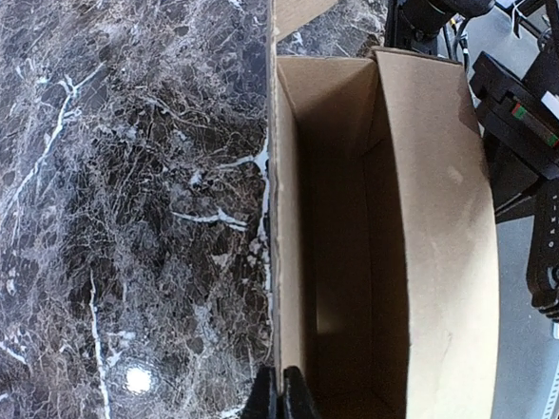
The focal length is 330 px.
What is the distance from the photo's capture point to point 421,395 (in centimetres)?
13.1

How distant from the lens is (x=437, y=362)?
132mm

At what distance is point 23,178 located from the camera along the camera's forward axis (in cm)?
26.1

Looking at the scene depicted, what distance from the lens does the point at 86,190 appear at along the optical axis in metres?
0.276

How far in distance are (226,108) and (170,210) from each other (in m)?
0.116

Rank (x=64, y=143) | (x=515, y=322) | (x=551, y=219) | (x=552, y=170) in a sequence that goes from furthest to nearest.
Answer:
(x=515, y=322) → (x=64, y=143) → (x=552, y=170) → (x=551, y=219)

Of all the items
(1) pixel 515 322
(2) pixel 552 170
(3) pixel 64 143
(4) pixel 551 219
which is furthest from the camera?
(1) pixel 515 322

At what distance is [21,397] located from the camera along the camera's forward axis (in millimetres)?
226

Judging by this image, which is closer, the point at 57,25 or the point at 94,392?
the point at 94,392

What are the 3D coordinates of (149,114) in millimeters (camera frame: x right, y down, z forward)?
(-129, -95, 299)

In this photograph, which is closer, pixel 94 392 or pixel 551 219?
pixel 551 219

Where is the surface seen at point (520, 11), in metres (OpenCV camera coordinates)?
(0.485, -0.395, 0.444)

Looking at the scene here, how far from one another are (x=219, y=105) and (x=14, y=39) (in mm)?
292

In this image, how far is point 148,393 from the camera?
0.261 meters

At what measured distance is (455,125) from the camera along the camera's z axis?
0.149 meters

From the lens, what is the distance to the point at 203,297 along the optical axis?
0.287 metres

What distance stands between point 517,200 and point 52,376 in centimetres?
40.7

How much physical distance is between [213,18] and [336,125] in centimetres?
22.0

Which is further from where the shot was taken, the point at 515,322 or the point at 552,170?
the point at 515,322

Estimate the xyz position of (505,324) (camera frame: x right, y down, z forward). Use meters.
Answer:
(0.312, 0.159, 0.356)

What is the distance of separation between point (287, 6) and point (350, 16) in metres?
0.297

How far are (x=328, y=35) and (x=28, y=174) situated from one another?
14.69 inches

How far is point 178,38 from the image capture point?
12.46 inches
